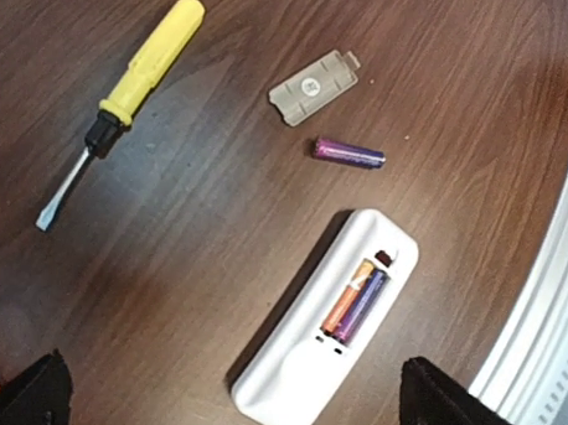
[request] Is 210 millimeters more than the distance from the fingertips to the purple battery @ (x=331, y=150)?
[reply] yes
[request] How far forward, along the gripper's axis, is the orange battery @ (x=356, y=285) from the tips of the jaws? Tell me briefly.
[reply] Estimated 103 millimeters.
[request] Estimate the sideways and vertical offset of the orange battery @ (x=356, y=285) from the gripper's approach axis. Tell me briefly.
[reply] Shift 65 millimeters right and 56 millimeters down.
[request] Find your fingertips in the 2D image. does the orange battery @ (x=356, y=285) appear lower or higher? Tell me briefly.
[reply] In the 2D image, the orange battery @ (x=356, y=285) appears higher than the fingertips.
